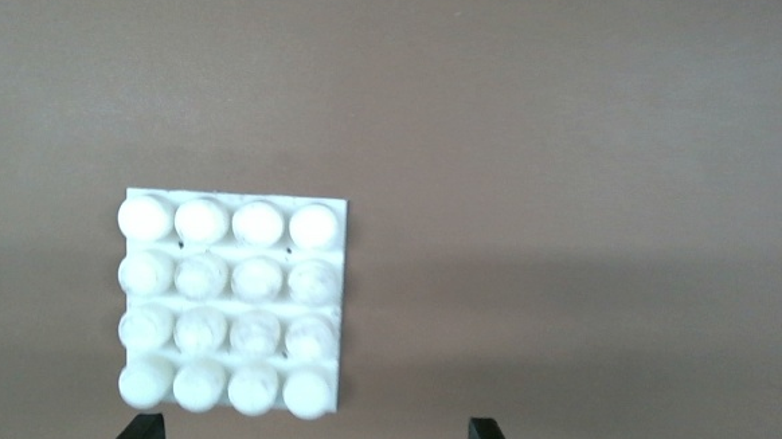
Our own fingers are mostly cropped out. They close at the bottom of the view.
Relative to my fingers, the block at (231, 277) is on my left.
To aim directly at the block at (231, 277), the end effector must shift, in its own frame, up.
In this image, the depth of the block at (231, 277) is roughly 30.0cm.
